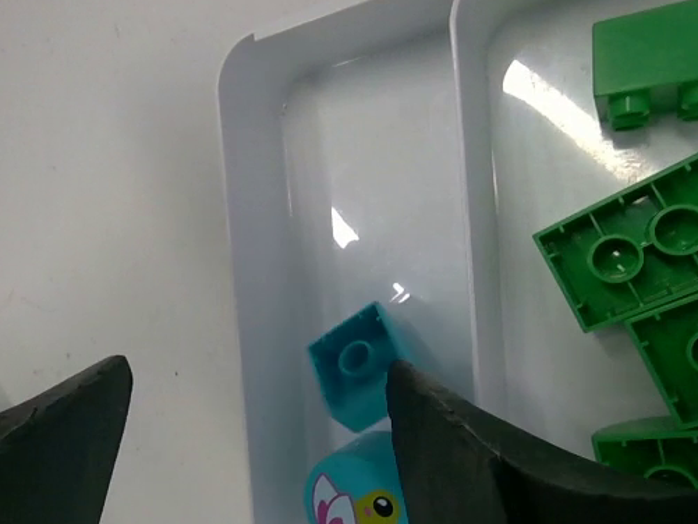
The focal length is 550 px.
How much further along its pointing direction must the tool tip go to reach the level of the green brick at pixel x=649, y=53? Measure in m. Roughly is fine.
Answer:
0.05
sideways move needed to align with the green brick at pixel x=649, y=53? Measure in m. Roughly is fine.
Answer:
right 0.10
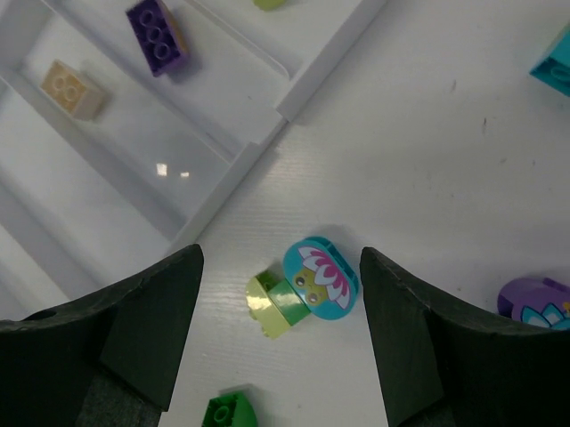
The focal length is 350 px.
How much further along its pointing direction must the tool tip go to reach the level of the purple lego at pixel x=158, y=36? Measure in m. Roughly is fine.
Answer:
0.22
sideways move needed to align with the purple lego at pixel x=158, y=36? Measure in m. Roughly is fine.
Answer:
left 0.11
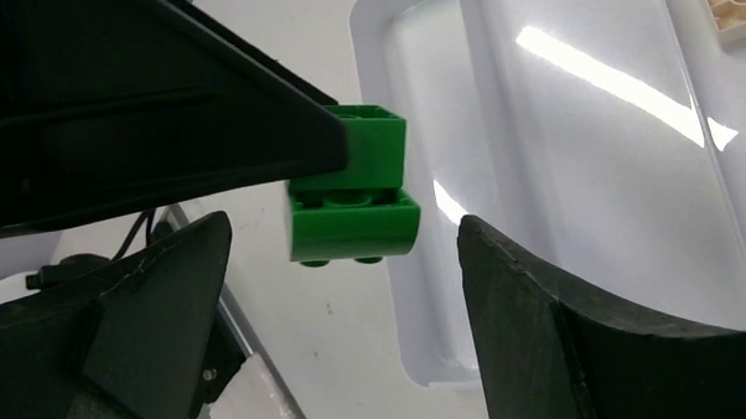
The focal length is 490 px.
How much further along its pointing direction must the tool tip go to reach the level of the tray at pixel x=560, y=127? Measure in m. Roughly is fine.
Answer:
0.13
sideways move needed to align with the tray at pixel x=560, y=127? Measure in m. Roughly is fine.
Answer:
right 0.13
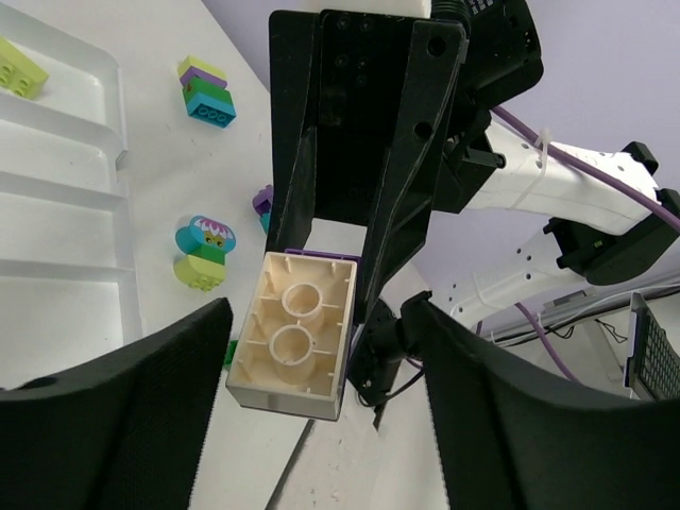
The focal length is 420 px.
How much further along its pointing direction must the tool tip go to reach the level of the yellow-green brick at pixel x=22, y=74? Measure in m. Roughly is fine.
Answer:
0.30
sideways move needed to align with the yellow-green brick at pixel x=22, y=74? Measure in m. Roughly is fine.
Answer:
left 0.30
